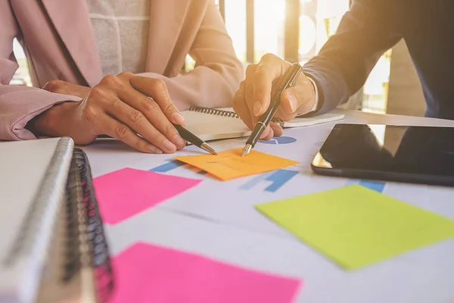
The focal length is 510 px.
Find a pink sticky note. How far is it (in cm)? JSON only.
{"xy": [135, 192], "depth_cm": 36.8}
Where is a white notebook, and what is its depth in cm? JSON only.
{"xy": [234, 125], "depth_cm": 56.6}
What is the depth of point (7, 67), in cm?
62.5
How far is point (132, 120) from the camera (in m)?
0.468
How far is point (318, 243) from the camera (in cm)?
29.5
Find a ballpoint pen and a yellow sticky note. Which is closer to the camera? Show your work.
Ballpoint pen: at (185, 137), depth ≈ 46.9 cm
Yellow sticky note: at (235, 163), depth ≈ 42.5 cm
Comparison: 42.5 < 46.9
Closer: yellow sticky note
